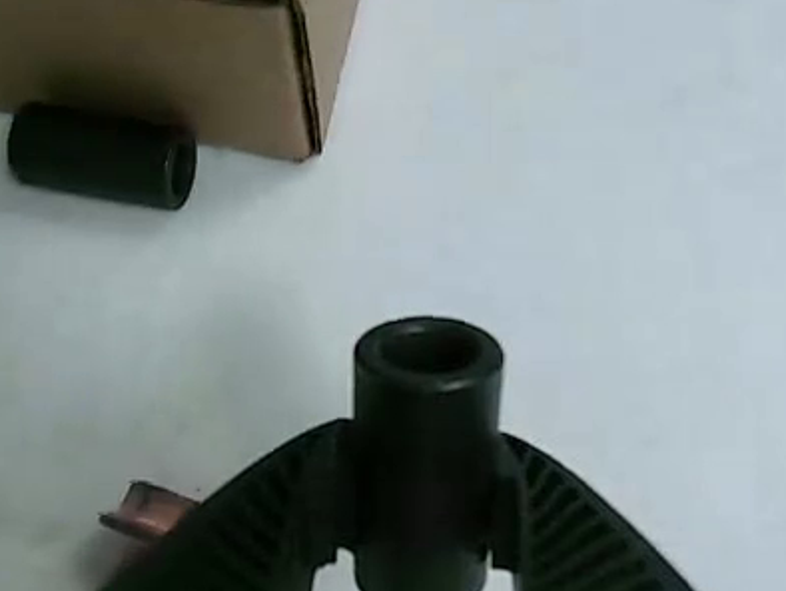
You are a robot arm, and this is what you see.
Question: Is the spare sleeve at (102, 156) too wide for the jaws at an opening of 0.3 in?
Answer: yep

Question: With the spare sleeve at (102, 156) as the goal, is the required motion of the rigid sleeve at (425, 384) to the left or to the right in the image?
Answer: left

Question: Moving the rigid sleeve at (425, 384) toward the box at (52, 34): is that a move to the left or to the right in this view?
Answer: left

Question: does moving the rigid sleeve at (425, 384) to the spare sleeve at (102, 156) mean bringing it closer to the camera or farther from the camera?
Answer: farther

Question: From the camera's point of view, does the box at (52, 34) need to move closer or farther to get to the rigid sleeve at (425, 384)?
Answer: closer

